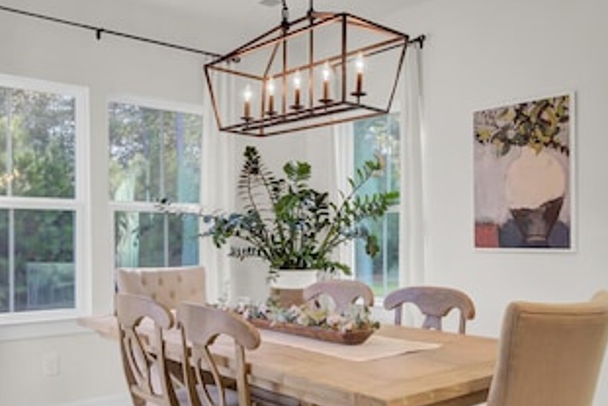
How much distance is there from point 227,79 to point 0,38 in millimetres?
1587

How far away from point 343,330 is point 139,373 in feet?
3.09

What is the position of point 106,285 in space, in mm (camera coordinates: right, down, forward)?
(-1354, 585, 4647)

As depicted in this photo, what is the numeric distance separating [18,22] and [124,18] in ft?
2.34

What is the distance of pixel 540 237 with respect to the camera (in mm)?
3734

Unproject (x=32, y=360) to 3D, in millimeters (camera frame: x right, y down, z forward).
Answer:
(-1727, 1016, 4303)

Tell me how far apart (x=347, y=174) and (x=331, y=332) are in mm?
2696

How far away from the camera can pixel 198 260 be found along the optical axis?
5.11m

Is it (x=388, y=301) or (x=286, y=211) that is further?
(x=286, y=211)

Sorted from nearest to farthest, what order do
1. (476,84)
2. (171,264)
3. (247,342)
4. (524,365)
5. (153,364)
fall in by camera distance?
1. (524,365)
2. (247,342)
3. (153,364)
4. (476,84)
5. (171,264)

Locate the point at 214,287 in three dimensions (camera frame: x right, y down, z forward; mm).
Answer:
(-678, 660, 5077)

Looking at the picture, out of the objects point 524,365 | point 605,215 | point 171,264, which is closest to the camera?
point 524,365

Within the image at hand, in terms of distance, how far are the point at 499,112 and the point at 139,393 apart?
8.60 ft

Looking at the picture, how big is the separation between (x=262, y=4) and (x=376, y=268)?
207 centimetres

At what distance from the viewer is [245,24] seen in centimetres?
523

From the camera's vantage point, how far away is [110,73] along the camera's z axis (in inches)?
186

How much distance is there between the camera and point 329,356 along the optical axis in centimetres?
232

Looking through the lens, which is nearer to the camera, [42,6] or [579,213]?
[579,213]

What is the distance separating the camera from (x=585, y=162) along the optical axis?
11.7ft

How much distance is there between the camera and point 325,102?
2.70 metres

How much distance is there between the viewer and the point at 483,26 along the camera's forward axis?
4129 mm

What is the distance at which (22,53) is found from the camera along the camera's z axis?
4.37 meters

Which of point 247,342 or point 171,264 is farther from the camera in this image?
point 171,264
